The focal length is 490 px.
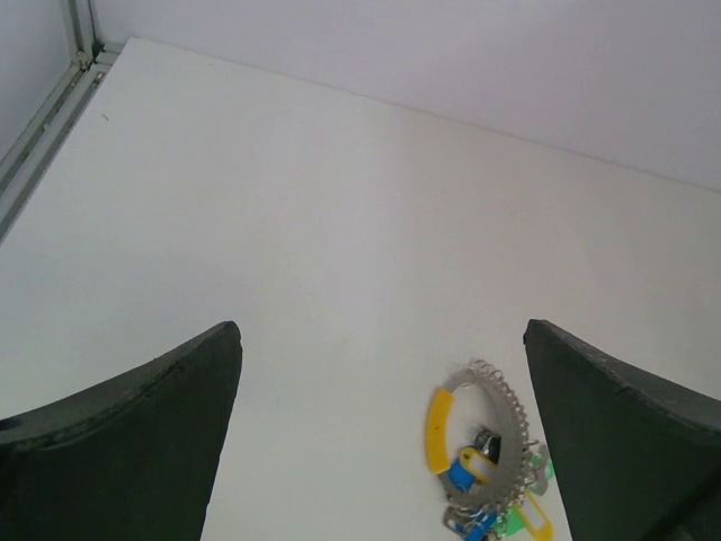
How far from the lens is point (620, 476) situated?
3.40 inches

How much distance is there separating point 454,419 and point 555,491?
11.3cm

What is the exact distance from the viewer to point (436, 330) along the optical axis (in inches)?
20.04

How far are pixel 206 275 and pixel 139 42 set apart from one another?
15.40 inches

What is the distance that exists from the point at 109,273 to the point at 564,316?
49.0cm

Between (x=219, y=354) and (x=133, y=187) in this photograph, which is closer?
(x=219, y=354)

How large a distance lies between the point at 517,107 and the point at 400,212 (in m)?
0.296

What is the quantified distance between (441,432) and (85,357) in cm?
30.8

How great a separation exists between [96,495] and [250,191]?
50.5cm

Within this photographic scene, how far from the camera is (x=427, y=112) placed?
0.750 meters

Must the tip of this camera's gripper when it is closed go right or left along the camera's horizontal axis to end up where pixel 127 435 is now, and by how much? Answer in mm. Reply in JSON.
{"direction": "left", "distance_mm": 47}

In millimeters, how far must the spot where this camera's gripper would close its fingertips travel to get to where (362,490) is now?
294

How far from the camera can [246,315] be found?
1.523 feet

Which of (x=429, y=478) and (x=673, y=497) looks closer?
(x=673, y=497)

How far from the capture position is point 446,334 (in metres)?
0.510

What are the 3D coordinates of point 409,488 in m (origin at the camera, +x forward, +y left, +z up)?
(0.406, -0.042, -0.184)

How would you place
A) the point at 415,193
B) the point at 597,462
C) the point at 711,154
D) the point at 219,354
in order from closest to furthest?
the point at 597,462, the point at 219,354, the point at 415,193, the point at 711,154

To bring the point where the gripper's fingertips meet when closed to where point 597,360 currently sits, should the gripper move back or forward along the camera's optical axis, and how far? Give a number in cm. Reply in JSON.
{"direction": "back", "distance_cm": 4.6}

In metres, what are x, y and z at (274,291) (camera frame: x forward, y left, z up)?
(0.488, 0.084, -0.021)

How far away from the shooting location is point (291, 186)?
22.80 inches

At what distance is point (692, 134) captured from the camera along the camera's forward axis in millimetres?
764

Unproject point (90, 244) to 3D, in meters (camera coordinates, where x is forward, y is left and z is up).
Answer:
(0.467, 0.251, 0.025)

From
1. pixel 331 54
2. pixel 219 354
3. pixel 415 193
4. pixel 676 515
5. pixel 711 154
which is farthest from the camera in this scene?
pixel 711 154

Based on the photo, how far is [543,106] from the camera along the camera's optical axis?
733 mm

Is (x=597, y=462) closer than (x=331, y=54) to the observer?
Yes

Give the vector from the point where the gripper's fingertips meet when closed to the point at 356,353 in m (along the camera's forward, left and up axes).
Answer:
(0.320, 0.010, -0.061)

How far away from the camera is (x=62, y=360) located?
40.0cm
